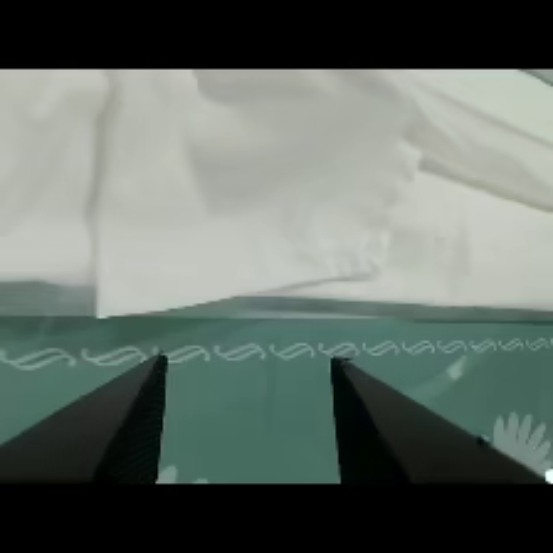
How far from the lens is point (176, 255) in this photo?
0.291 m

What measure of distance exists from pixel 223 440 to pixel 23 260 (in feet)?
0.451

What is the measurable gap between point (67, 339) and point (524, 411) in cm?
36.2

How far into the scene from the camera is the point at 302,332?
338 mm

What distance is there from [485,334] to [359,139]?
0.180m

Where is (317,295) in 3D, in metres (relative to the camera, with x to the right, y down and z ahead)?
(0.034, 0.005, 0.342)

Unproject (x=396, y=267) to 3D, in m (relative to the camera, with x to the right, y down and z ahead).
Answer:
(0.088, -0.012, 0.375)

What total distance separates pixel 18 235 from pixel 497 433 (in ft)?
1.204

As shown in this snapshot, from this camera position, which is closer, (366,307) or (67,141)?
(67,141)

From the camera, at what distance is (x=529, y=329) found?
46.1 centimetres

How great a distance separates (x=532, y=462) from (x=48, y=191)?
0.420 meters

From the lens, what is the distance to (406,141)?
371mm

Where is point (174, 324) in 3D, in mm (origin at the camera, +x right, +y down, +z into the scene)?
(-41, 19, 293)

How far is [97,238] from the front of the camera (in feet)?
0.885

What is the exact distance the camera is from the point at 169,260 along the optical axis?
0.289 metres

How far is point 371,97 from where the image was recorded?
353 mm

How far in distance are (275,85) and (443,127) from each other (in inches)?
5.30

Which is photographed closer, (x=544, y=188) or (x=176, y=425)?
(x=176, y=425)

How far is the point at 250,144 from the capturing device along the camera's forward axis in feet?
1.017

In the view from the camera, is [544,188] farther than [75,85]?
Yes

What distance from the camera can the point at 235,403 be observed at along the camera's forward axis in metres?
0.316
